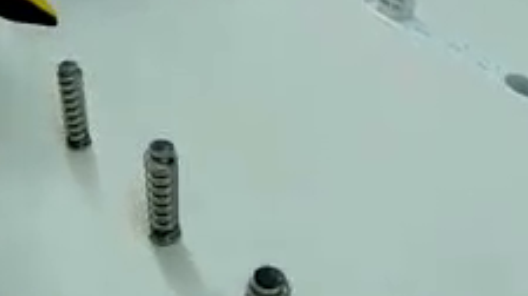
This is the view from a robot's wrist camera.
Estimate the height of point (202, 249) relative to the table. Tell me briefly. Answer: Its height is 0.0cm.
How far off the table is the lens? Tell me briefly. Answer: The camera is at 19.3cm.
